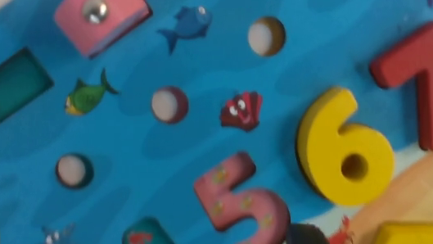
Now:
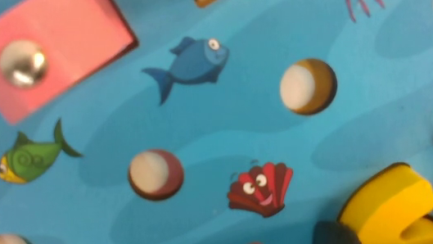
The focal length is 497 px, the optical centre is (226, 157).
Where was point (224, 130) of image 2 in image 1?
[213, 70]
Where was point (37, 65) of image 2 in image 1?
[102, 12]
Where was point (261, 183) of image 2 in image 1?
[241, 107]
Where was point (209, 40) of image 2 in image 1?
[199, 7]
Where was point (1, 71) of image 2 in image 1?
[83, 15]
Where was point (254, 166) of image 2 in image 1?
[236, 95]
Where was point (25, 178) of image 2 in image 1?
[83, 111]
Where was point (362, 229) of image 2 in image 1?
[310, 131]
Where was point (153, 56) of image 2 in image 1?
[162, 21]
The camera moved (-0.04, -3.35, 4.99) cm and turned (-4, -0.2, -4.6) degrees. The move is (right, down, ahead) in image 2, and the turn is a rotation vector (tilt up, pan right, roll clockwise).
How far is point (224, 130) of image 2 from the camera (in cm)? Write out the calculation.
In image 1: (213, 70)
Lens distortion: small
Corrected for the turn = (213, 70) rotated by (4, 0.2, 4.6) degrees = (223, 33)
Disparity in y = 33 − 130 = -97 px
Pixels from centre = 33 − 157 = -124 px
Depth = (focal length × move down − pixels from centre × move ahead) ÷ disparity = (497 × (-3.35) − (-124) × 4.99) ÷ (-97) = (-1664.95 − (-618.76)) ÷ (-97) = -1046.19 ÷ (-97) = 10.8 cm
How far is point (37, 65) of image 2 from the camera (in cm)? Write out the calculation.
In image 1: (102, 12)
Lens distortion: small
Corrected for the turn = (102, 12) rotated by (4, 0.2, 4.6) degrees = (115, -36)
Disparity in y = -36 − 65 = -101 px
Pixels from centre = -36 − 157 = -193 px
Depth = (focal length × move down − pixels from centre × move ahead) ÷ disparity = (497 × (-3.35) − (-193) × 4.99) ÷ (-101) = (-1664.95 − (-963.07)) ÷ (-101) = -701.88 ÷ (-101) = 6.9 cm
